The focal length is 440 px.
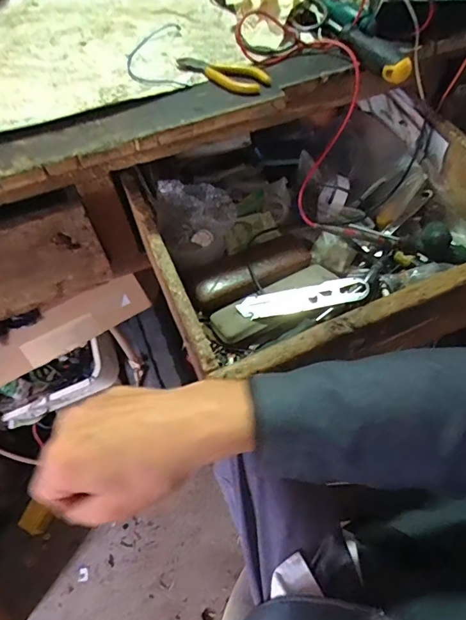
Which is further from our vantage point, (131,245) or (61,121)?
(131,245)

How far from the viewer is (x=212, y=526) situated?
98.5 cm

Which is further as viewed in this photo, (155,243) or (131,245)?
(131,245)

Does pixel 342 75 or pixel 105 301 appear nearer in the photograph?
pixel 342 75

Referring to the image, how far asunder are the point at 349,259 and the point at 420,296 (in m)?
0.145

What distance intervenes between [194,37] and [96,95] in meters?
0.148

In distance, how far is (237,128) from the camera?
0.505m

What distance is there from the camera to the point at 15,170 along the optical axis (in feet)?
1.324

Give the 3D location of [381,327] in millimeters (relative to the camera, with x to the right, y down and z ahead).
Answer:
(140, 17, 420)

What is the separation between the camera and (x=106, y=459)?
272 millimetres

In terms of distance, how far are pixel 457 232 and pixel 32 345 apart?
696mm

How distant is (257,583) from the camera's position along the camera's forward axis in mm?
489

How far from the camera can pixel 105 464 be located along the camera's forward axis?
0.891 ft

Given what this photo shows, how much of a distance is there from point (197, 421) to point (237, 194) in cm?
36.5

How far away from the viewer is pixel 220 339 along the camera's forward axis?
1.571 feet

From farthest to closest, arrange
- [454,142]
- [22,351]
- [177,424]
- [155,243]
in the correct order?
[22,351] > [454,142] > [155,243] > [177,424]

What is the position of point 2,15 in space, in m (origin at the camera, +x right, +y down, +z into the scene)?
(-0.297, -0.381, 0.573)

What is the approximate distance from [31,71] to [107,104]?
12.1 centimetres

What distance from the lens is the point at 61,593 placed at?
0.910m

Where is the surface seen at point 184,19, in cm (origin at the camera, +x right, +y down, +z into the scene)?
(-5.9, -35.3, 53.9)

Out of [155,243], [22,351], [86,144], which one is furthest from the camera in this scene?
[22,351]

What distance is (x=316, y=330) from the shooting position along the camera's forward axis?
15.39 inches
